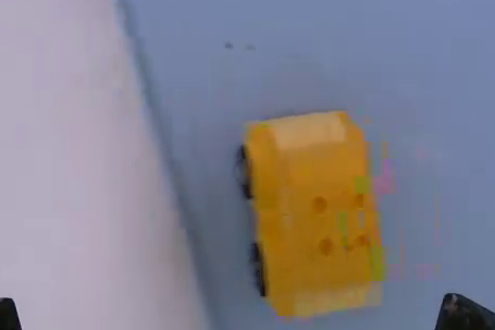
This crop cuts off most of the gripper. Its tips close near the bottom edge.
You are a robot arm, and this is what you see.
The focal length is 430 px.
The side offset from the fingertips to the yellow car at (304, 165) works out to 0.03m right.
